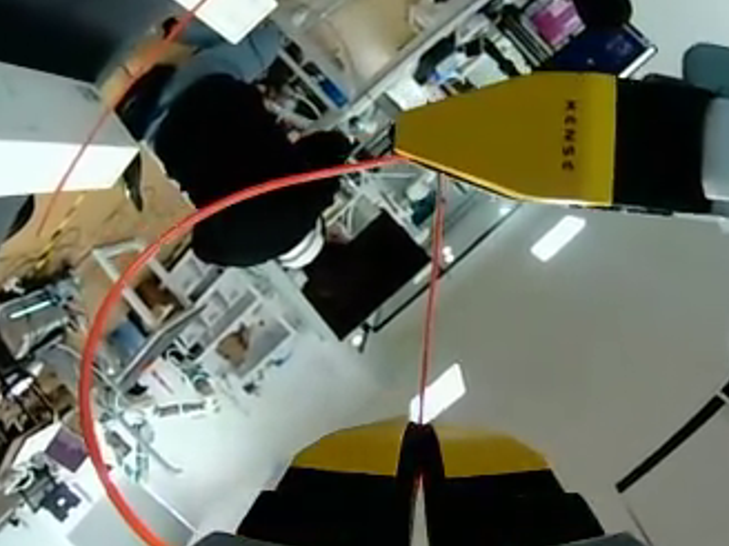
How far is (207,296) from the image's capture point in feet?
14.871

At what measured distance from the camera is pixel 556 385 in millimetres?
2680

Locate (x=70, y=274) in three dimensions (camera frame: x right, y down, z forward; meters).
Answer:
(-1.992, 0.065, 2.714)

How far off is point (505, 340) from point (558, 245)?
1.333m

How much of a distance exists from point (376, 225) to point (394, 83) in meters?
0.713

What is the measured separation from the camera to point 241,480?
17.656ft

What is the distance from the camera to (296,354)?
5082mm

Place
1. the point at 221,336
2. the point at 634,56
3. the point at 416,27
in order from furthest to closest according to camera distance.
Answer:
the point at 221,336 > the point at 416,27 > the point at 634,56

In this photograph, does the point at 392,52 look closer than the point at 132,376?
No

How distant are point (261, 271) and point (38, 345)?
288.5cm

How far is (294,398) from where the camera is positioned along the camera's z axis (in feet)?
16.956

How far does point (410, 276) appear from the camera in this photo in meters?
2.257

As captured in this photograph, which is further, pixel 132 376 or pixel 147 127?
pixel 132 376

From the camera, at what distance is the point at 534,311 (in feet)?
12.394

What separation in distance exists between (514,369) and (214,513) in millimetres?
4377

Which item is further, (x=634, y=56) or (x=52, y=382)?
(x=52, y=382)

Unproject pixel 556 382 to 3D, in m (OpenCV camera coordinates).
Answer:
(1.177, 0.714, 2.707)

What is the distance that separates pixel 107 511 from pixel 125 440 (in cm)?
191.8

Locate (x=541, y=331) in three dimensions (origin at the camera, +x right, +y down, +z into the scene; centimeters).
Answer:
(134.2, 47.5, 341.0)

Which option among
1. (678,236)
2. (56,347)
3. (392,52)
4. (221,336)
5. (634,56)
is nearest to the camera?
(634,56)

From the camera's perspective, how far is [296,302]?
5.050m

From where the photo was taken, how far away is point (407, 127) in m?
0.101

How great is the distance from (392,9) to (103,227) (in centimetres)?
268.6
